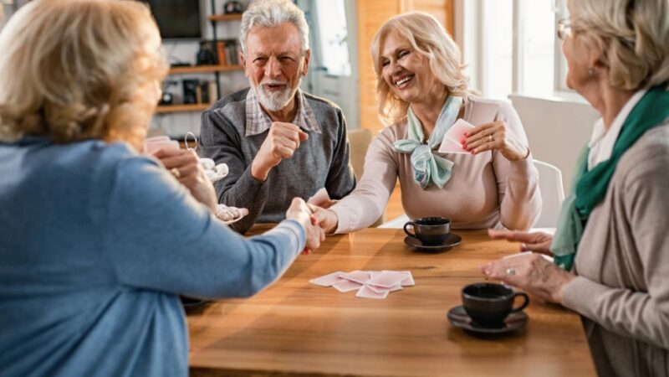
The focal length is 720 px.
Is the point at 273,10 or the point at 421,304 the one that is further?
the point at 273,10

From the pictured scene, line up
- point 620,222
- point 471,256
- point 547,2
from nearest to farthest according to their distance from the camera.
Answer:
point 620,222 < point 471,256 < point 547,2

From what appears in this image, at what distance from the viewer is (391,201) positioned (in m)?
6.01

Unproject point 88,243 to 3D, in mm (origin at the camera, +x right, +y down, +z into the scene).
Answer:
(-372, 83, 1096)

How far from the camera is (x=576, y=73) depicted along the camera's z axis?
58.7 inches

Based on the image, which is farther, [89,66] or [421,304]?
[421,304]

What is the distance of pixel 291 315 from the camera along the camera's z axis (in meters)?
1.52

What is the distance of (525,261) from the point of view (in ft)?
5.08

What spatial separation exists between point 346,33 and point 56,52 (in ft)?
17.7

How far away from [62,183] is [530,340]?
856 millimetres

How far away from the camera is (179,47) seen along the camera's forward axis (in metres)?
8.55

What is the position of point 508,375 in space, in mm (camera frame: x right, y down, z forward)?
(287, 307, 1191)

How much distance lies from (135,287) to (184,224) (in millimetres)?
136

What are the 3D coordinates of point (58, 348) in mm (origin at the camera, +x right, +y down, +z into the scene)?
(-430, 248, 1131)

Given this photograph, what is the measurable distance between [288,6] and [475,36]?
3.23 m

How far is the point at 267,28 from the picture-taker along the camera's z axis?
2.62m

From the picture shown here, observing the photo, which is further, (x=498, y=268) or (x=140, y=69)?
(x=498, y=268)

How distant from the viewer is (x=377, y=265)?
6.04 ft

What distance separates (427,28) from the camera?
2.46 meters

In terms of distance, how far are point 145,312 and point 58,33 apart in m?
0.46

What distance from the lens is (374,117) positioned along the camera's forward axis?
608 cm

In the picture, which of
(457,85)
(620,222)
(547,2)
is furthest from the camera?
(547,2)

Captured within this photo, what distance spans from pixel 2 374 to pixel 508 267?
101 centimetres
